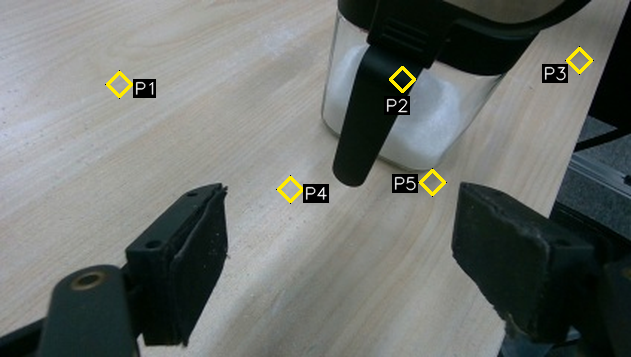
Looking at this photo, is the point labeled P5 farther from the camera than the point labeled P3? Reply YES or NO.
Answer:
NO
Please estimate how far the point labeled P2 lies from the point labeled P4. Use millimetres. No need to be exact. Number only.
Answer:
77
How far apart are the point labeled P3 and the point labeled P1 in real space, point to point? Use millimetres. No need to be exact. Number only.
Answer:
334
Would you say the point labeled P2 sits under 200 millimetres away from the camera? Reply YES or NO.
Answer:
YES
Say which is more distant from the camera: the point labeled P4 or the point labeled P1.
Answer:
point labeled P1
